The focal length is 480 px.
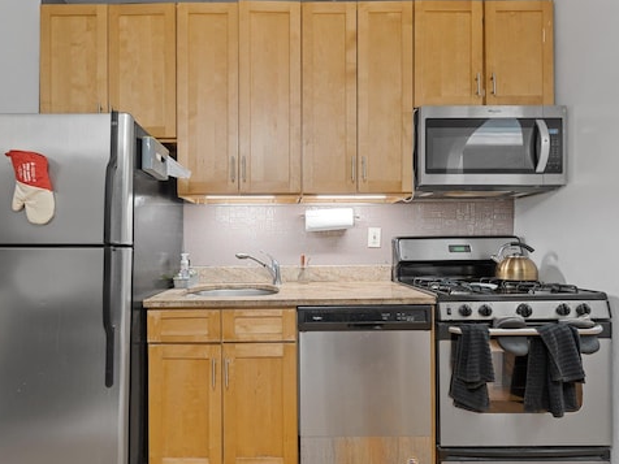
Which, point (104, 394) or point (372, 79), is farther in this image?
point (372, 79)

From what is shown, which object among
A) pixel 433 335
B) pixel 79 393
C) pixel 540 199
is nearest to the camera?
pixel 79 393

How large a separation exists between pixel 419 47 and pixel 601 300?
1.53m

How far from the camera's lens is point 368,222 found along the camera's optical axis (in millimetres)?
2966

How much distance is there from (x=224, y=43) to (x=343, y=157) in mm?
880

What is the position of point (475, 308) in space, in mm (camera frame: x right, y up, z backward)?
(738, -345, -2197)

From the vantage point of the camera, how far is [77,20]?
8.28 feet

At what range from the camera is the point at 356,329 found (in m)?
2.20

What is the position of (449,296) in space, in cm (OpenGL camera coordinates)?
(62, -29, -220)

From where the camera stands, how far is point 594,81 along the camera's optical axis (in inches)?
93.6

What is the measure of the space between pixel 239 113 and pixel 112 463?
1761 millimetres

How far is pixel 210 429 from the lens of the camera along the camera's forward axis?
213 centimetres

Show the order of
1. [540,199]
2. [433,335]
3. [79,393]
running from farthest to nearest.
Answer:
[540,199], [433,335], [79,393]

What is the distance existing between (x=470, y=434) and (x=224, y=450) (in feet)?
3.65

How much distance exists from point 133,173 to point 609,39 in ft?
7.20

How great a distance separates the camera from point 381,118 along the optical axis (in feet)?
8.54

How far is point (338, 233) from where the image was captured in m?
2.95

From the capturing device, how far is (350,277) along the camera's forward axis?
2.92 m

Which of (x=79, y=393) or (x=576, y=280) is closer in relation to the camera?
(x=79, y=393)

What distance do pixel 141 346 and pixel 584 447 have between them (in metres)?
2.04

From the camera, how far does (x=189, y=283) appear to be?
2.71 metres

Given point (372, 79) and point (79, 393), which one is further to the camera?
point (372, 79)

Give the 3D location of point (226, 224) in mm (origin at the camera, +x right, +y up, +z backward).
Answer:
(-507, 47, -2908)
